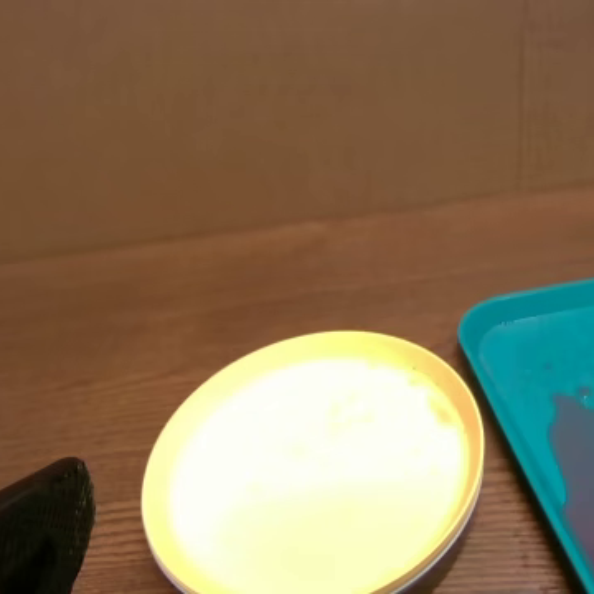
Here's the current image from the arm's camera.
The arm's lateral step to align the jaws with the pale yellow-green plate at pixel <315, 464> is 2 centimetres left.
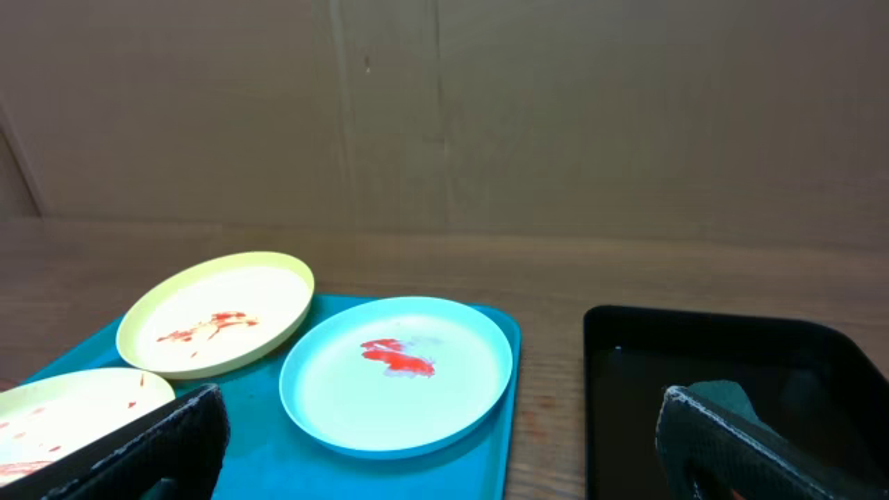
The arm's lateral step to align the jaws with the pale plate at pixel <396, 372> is 4 centimetres left.
